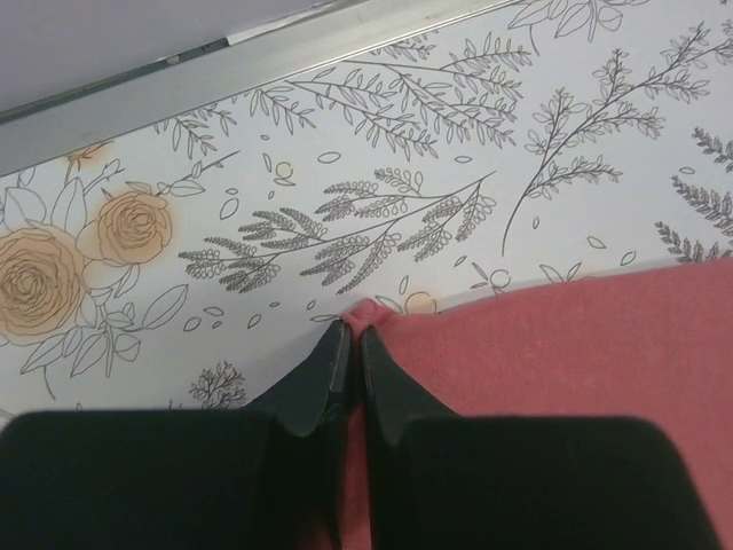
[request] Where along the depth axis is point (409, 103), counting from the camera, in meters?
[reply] The camera is 0.160m from point (409, 103).
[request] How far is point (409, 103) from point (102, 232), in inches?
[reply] Around 4.6in.
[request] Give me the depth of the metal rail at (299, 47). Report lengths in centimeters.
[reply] 17.3cm, roughly.
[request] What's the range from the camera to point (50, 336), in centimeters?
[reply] Depth: 15.4cm.
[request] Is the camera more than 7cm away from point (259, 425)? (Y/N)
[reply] N
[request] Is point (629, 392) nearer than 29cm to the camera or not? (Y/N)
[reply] Y
